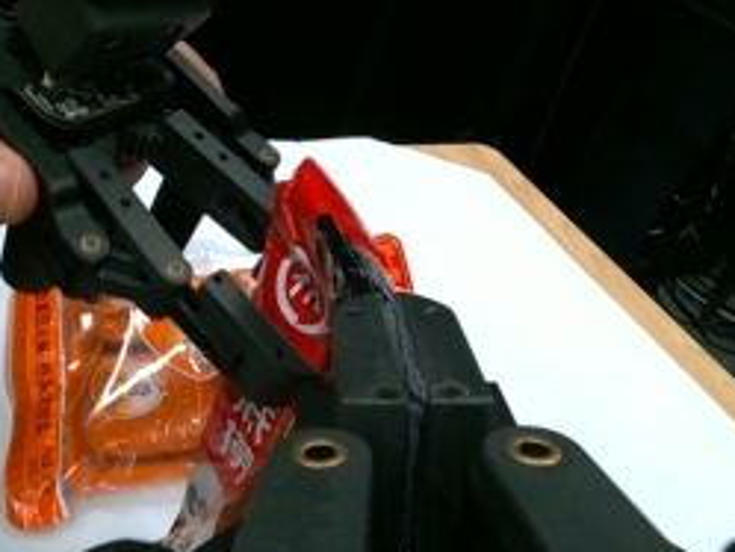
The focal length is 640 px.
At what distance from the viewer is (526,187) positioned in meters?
0.686

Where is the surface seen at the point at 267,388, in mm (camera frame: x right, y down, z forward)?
(-27, 30, 168)

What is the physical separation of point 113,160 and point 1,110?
3.6 centimetres

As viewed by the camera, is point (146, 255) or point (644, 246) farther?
point (644, 246)

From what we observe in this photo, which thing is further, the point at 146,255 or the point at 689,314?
the point at 689,314

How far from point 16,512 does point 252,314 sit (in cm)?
18.6

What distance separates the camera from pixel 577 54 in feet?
4.861

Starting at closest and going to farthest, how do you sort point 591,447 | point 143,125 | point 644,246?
point 143,125 → point 591,447 → point 644,246

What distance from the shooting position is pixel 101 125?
0.183 meters

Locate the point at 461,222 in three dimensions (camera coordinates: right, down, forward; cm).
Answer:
(8.2, -4.6, 57.3)

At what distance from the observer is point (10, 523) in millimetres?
271

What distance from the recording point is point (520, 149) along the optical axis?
1.643 m

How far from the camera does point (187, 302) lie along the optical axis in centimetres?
17.2

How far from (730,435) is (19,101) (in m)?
0.483

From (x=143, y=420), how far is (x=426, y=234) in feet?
0.994

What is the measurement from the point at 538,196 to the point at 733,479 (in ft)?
1.107

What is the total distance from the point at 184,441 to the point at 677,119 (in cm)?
150.6

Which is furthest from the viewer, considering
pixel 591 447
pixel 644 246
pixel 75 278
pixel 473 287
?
pixel 644 246

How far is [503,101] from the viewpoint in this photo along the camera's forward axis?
155.5 centimetres

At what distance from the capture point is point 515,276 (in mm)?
535

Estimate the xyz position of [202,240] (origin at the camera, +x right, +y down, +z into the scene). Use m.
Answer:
(-0.116, -0.025, 0.446)

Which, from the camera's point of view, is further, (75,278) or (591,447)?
(591,447)

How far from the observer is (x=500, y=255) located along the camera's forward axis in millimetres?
552
